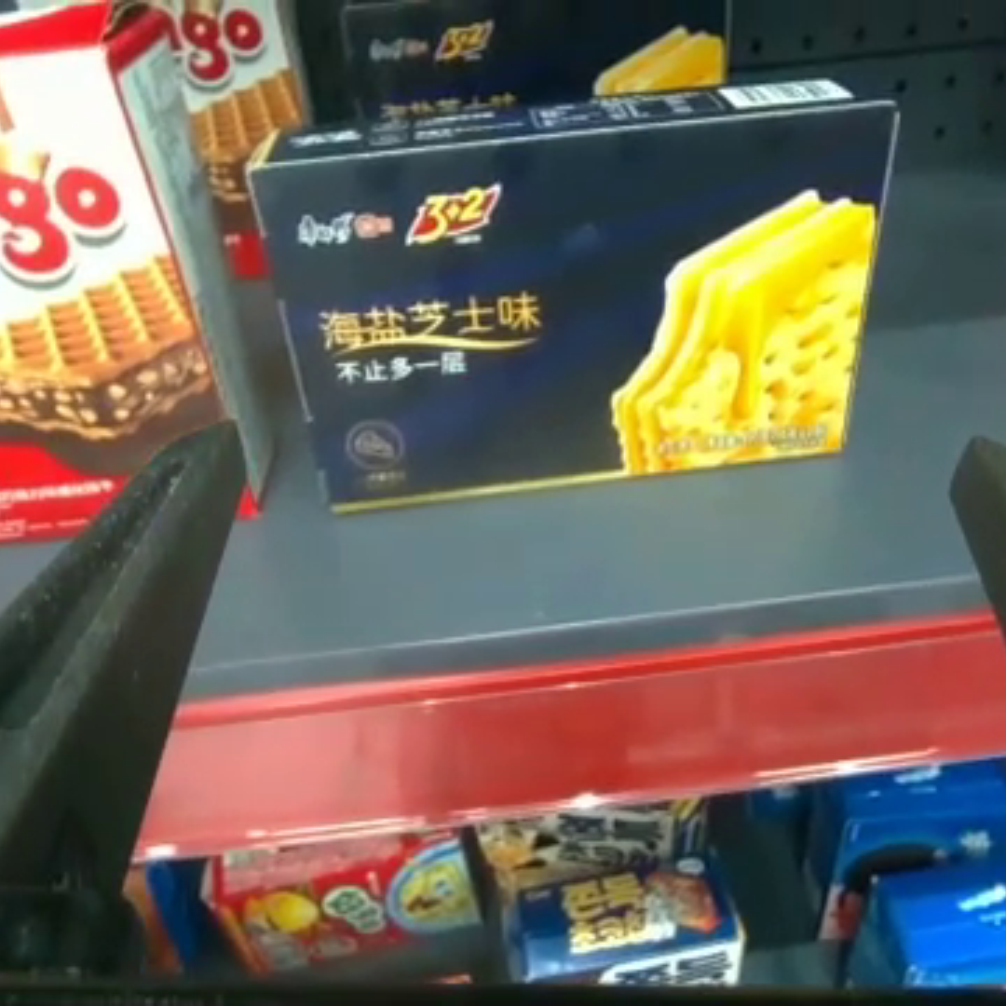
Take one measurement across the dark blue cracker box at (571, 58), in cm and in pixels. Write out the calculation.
Physical span ≈ 15.4 cm
Opposite edges: (345, 58), (725, 58)
Apparent span = 725 - 345 = 380 px
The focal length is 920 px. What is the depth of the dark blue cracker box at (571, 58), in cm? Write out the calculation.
Distance = focal length · physical span / apparent span = 920 · 15.4 / 380 = 37.3 cm
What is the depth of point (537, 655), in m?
0.22
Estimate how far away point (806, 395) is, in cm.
24.9
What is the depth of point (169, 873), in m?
0.52
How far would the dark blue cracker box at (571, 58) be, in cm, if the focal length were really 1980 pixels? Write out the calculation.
Distance = focal length · physical span / apparent span = 1980 · 15.4 / 380 = 80.2 cm
